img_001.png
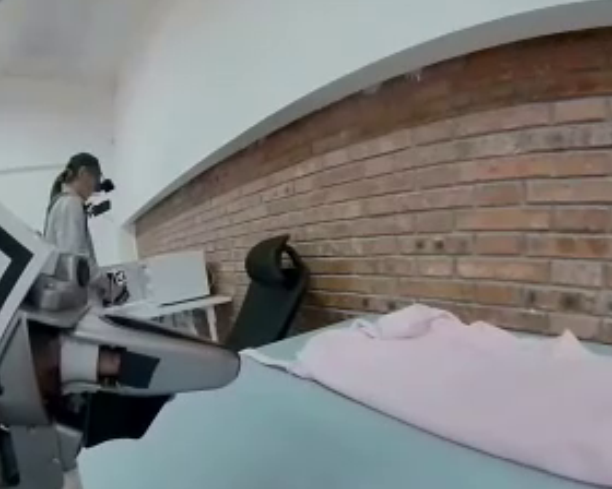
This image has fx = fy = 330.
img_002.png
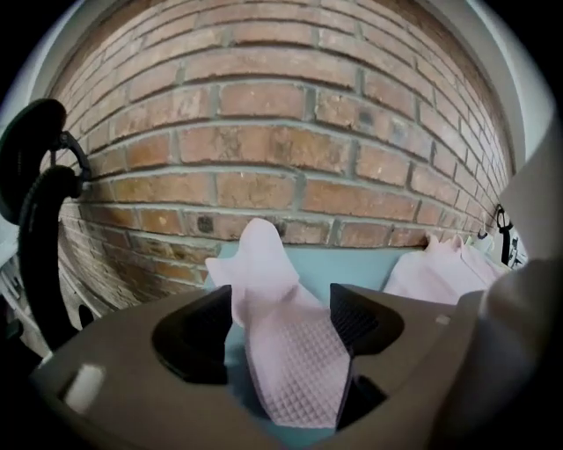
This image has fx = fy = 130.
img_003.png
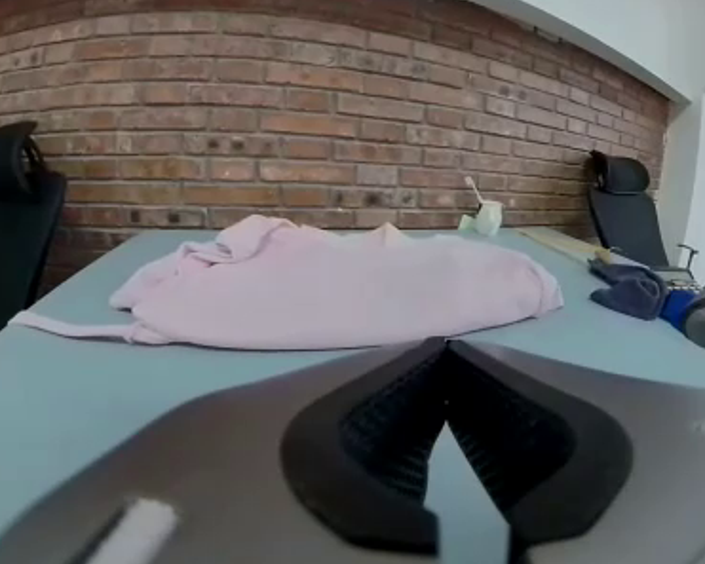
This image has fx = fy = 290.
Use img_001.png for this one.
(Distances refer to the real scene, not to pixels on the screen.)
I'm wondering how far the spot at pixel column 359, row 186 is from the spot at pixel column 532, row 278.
Somewhere around 58.9cm.

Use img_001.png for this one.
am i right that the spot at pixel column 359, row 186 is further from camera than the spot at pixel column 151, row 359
yes

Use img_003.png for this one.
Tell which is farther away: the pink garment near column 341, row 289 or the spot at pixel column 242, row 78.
The spot at pixel column 242, row 78 is farther.

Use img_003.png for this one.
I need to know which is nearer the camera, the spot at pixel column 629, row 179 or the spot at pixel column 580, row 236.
The spot at pixel column 629, row 179 is the nearer one.

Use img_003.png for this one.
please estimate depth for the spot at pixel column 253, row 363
I'd estimate 31.0cm.

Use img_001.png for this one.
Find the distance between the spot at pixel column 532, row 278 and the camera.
Close to 61.1cm.

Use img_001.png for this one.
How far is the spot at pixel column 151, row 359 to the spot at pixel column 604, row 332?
It's about 75.1cm.

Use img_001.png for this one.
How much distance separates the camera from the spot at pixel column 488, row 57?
Approximately 69.9cm.

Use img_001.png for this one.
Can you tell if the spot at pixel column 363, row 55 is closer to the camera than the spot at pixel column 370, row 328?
no

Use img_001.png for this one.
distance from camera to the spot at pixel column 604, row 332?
About 47.2cm.

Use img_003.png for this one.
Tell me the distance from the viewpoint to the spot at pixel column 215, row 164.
Depth: 65.7cm.

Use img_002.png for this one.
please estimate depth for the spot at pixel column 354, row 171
Looks like 16.3cm.

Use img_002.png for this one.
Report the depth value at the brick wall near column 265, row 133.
14.0cm.

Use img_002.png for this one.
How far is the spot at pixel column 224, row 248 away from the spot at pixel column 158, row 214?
13.0cm

